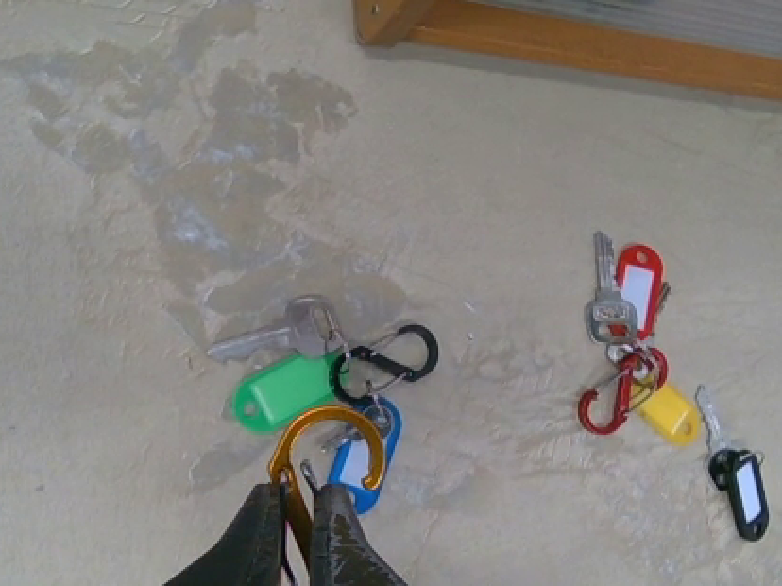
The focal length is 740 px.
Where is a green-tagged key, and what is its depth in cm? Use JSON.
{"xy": [274, 390], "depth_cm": 28.3}
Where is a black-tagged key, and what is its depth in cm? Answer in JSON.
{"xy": [737, 484], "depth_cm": 35.7}
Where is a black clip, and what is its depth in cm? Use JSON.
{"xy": [386, 363], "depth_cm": 29.8}
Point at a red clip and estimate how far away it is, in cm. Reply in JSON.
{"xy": [611, 407], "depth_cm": 34.4}
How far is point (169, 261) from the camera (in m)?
0.276
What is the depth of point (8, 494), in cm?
25.1
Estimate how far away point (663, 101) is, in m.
0.369
